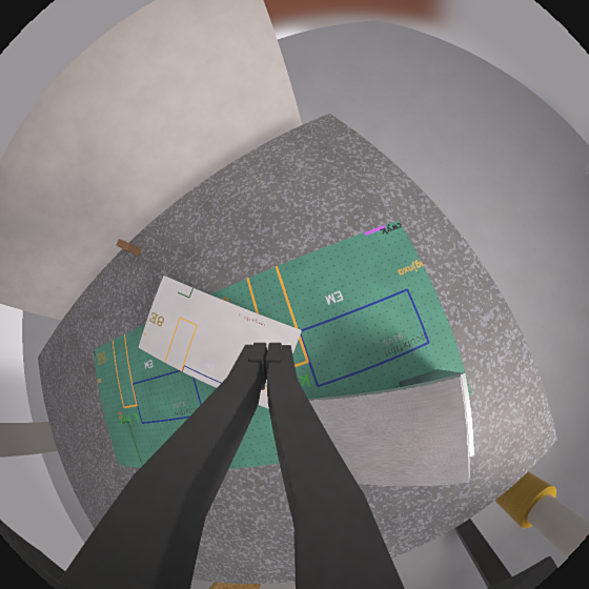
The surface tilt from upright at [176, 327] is 74 deg.
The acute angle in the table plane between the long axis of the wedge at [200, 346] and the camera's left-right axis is 21 deg.
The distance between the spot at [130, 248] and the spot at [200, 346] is 11 inches.
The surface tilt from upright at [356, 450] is 59 deg.
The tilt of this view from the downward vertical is 19 deg.
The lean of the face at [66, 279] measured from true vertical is 0 deg.
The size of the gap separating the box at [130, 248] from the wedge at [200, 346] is 7 inches.
